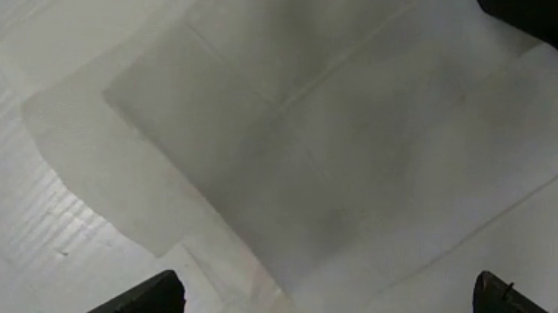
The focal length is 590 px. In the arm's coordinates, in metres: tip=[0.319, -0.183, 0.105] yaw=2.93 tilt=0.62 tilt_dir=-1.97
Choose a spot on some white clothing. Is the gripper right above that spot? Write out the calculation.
White clothing: at (362, 181)
Where the gripper would land: (304, 193)
Error right in the picture ≈ 0.024 m
Error up in the picture ≈ 0.004 m
Picture right, in the arm's axes = (cos(yaw), sin(yaw)) = (cos(2.93), sin(2.93)) = (-0.978, 0.210)
Picture up, in the arm's axes = (-sin(yaw), cos(yaw)) = (-0.210, -0.978)
Move = error right × picture right + error up × picture up = 0.024 × (-0.978, 0.210) + 0.004 × (-0.210, -0.978) = (-0.024, 0.001) m
Goal = tip + move = (0.319, -0.183) + (-0.024, 0.001) = (0.295, -0.182) m
Length of the move = √((-0.024)² + 0.001²) = 0.024 m
Lined up (within 0.02 m)? 0.024 ≥ 0.02, so no
